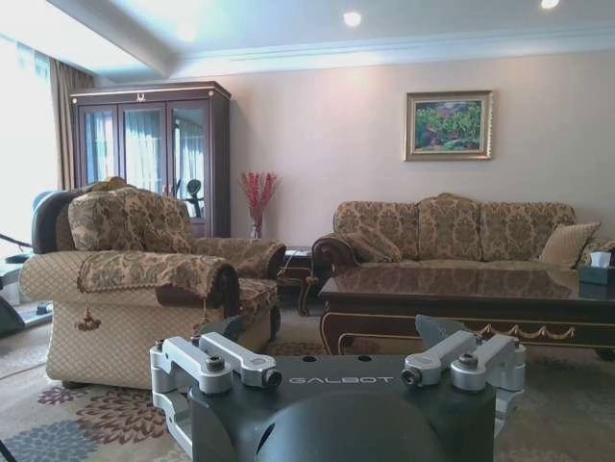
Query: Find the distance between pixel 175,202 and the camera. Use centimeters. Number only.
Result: 240.4
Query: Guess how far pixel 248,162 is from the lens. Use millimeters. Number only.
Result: 3877
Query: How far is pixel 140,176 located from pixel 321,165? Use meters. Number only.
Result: 1.782
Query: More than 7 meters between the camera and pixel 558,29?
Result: no
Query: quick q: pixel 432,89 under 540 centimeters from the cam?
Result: yes
